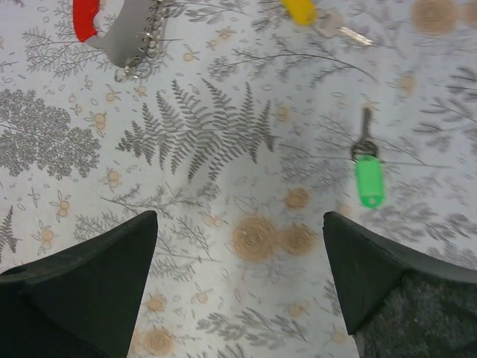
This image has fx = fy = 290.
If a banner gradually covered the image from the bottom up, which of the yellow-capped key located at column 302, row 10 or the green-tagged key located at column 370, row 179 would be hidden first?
the green-tagged key
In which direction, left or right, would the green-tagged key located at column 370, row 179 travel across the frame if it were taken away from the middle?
right
